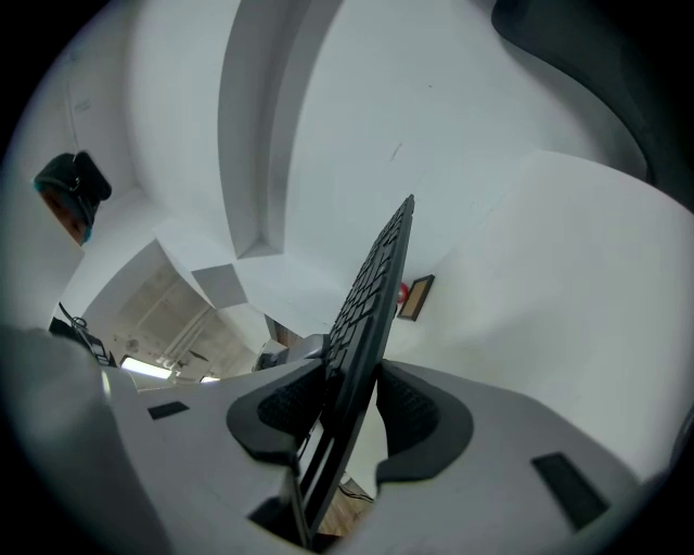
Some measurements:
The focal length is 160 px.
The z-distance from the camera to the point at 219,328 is 2.701 m.
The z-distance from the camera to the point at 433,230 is 0.434 m.
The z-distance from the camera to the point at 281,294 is 0.747 m.
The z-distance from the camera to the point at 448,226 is 0.407 m.
